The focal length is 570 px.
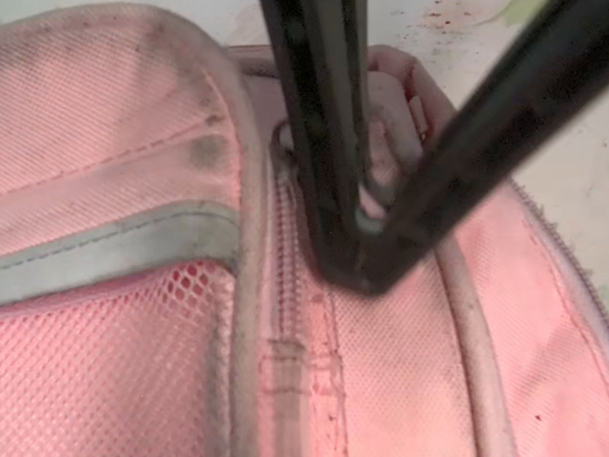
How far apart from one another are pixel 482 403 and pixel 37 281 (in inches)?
3.72

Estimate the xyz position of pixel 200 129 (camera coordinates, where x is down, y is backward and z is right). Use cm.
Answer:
(-1.8, -11.7, -2.2)

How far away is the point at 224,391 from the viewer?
93mm

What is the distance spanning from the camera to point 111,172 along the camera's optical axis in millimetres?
124

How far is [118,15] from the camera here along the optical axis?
13.9cm

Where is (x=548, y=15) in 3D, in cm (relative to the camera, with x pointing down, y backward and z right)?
(-2.5, -8.0, 3.1)

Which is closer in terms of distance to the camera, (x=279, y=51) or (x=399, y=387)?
(x=279, y=51)

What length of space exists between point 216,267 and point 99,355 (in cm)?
3.0

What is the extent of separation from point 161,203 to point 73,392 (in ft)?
0.128

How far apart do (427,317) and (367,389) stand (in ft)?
0.066

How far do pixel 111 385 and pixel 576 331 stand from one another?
0.113 m

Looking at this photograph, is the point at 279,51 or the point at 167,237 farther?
the point at 167,237

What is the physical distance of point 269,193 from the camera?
10.4 cm

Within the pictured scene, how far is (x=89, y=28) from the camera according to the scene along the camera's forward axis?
0.460ft

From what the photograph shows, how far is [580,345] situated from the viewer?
0.471 feet

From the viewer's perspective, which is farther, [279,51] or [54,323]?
[54,323]

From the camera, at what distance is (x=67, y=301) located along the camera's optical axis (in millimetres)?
112

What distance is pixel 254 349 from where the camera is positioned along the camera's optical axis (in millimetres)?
94

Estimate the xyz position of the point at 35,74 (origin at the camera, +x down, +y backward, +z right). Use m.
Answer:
(-0.035, -0.144, -0.068)

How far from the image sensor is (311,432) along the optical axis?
0.098 meters

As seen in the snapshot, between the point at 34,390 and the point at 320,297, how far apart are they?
0.202 feet
